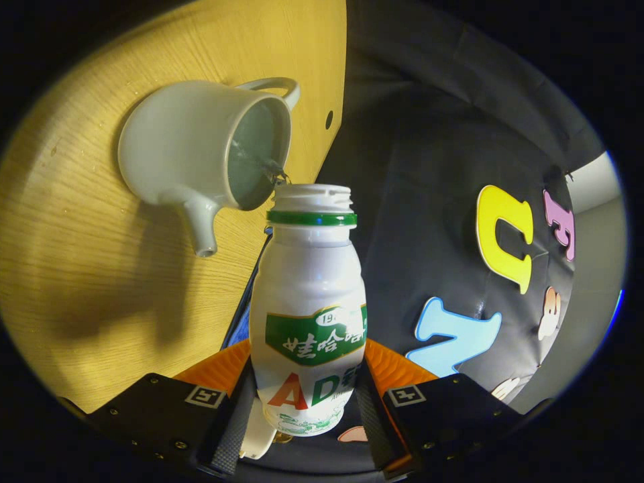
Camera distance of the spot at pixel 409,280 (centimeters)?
I'd say 42.2cm.
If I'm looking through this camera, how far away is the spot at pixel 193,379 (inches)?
2.7in from the camera.
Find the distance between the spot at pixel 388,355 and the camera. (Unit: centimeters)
Maybe 10.5cm.
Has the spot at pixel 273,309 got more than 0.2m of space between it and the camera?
No
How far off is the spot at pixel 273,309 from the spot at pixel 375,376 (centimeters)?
It comes to 6.7cm.
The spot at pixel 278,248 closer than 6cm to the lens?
No
